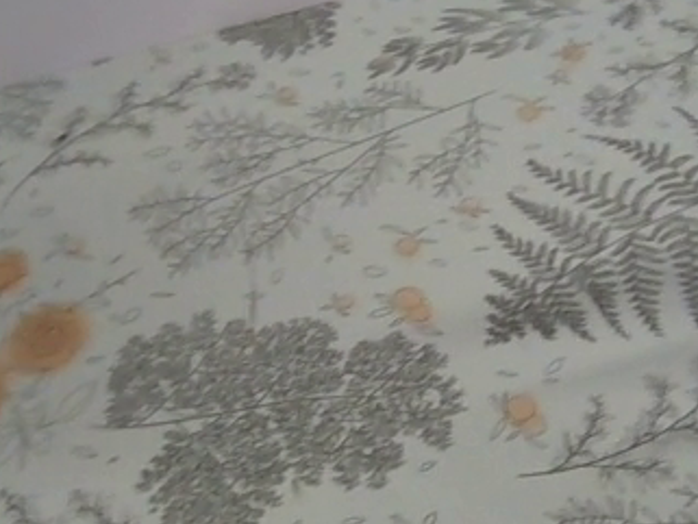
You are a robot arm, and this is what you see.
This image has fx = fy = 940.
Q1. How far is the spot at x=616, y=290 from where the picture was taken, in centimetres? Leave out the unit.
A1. 37.0

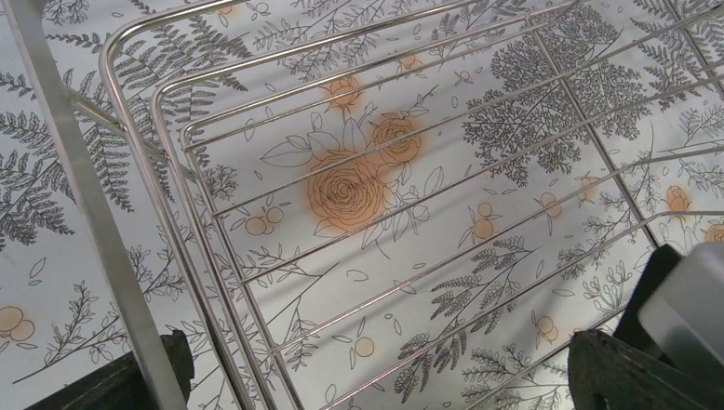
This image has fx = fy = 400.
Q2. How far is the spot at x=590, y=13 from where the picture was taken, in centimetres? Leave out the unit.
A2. 27.4

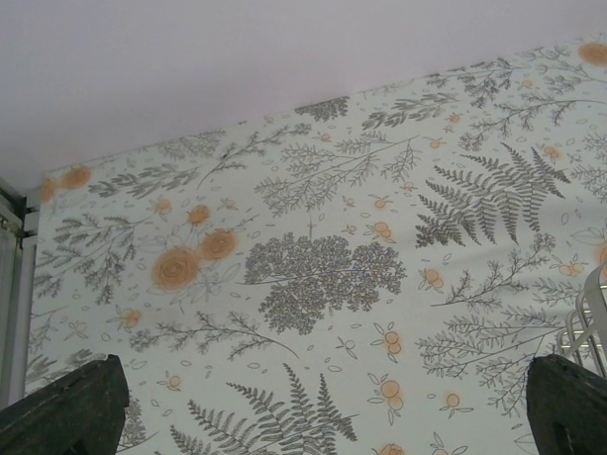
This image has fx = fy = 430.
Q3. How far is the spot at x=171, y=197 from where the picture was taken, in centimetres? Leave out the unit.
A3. 40.7

